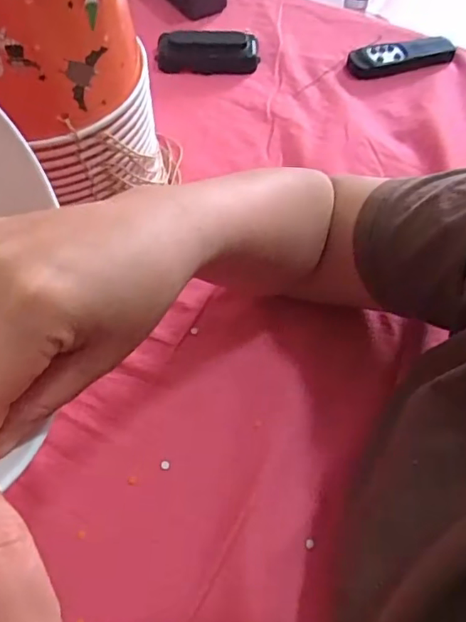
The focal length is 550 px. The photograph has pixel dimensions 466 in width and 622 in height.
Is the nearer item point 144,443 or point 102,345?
point 102,345

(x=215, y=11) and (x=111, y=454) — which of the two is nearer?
(x=111, y=454)

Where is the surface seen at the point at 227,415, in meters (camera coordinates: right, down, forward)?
(-0.004, 0.070, 0.376)

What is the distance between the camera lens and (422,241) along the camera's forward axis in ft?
1.052

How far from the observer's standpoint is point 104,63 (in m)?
0.322

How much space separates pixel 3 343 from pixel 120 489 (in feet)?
0.667

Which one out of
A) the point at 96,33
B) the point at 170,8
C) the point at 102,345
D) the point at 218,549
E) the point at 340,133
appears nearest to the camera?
the point at 102,345

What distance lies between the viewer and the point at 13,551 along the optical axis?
0.538 ft

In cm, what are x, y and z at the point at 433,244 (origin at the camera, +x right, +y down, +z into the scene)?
(11.2, -3.8, 31.6)

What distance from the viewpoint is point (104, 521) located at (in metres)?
0.341

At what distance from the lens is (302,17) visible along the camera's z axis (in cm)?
65.3

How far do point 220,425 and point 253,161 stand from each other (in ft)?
0.871

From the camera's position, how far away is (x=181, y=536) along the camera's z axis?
1.131 feet

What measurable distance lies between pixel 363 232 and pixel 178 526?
21.8 centimetres

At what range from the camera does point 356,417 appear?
371mm

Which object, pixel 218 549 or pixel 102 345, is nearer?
pixel 102 345

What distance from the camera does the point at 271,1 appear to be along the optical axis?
25.94 inches

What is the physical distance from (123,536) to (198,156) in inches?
13.24

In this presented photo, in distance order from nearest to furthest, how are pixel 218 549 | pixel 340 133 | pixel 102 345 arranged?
pixel 102 345, pixel 218 549, pixel 340 133

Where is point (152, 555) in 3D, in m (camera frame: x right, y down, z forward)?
(-0.049, 0.148, 0.337)

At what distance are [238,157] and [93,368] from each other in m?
0.359

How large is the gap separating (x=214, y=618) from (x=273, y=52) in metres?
0.555

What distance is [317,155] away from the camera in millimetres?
514
